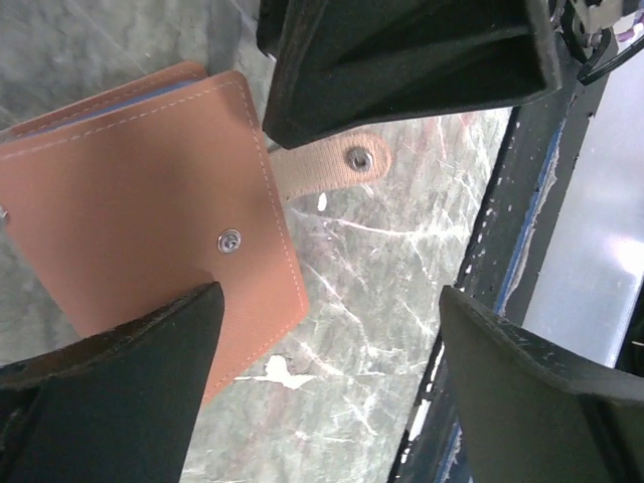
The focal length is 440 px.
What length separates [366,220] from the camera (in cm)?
21.9

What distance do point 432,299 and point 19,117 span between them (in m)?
0.229

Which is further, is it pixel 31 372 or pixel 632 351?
pixel 632 351

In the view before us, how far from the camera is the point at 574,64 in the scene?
0.323 metres

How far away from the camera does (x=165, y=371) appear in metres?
0.103

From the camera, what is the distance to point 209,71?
15.1 cm

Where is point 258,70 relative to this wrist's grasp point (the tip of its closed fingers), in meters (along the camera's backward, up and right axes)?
(-0.013, 0.082, -0.026)

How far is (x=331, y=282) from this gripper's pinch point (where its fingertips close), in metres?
0.064

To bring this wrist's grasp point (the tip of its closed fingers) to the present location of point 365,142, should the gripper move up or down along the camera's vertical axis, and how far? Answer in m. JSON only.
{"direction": "up", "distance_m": 0.055}

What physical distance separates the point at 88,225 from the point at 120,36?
5.8 centimetres

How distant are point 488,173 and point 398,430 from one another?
182mm

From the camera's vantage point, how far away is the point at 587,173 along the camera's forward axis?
0.392 m

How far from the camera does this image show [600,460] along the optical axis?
54 mm

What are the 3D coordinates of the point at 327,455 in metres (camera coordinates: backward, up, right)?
(-0.244, -0.121, 0.003)

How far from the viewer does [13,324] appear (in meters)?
0.132

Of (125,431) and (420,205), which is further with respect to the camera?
(420,205)

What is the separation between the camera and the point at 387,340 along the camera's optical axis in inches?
10.05

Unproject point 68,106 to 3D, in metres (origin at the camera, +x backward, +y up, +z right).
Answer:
(-0.126, 0.038, -0.071)

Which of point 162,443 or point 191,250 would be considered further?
point 191,250

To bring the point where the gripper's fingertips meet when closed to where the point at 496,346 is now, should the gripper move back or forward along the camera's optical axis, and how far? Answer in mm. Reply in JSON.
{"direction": "back", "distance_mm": 60}

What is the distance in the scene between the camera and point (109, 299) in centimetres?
12.9

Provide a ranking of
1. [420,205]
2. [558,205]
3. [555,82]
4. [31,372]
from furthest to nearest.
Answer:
[558,205] → [420,205] → [555,82] → [31,372]

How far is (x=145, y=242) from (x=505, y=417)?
0.348 ft

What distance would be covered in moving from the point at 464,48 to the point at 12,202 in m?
0.115

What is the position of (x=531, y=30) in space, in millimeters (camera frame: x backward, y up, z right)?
(-85, 43, 43)

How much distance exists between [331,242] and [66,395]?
148 millimetres

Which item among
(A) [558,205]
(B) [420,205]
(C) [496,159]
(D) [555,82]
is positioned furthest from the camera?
(A) [558,205]
